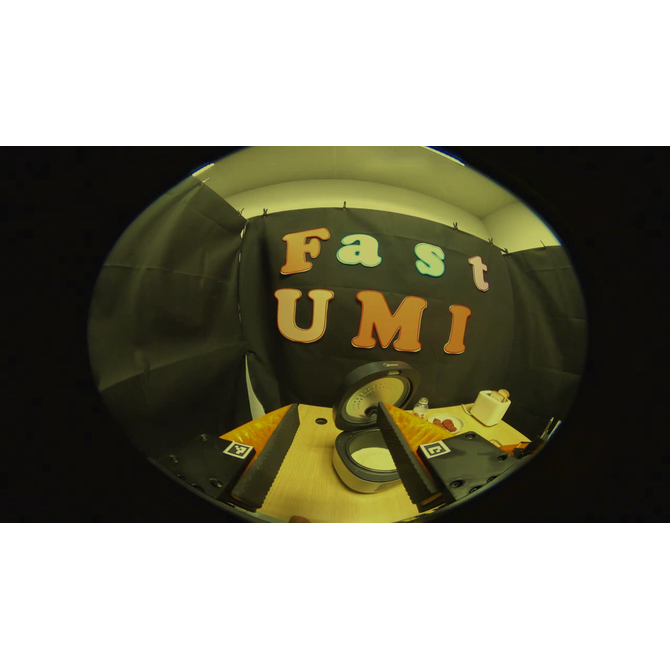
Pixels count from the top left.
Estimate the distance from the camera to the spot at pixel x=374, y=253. 29.6 inches.
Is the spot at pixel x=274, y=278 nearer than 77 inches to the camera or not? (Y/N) Y.
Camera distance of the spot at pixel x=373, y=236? 28.9 inches.
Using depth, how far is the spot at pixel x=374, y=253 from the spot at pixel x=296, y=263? 16.4 inches.
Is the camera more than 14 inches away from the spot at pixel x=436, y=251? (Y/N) Y.
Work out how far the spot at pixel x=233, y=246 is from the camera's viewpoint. 28.2 inches.
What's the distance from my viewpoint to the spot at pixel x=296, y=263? 31.1 inches.
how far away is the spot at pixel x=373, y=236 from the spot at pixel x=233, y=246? 32.0 inches.
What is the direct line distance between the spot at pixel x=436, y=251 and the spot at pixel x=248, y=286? 43.9 inches.
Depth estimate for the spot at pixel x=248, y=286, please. 33.0 inches.
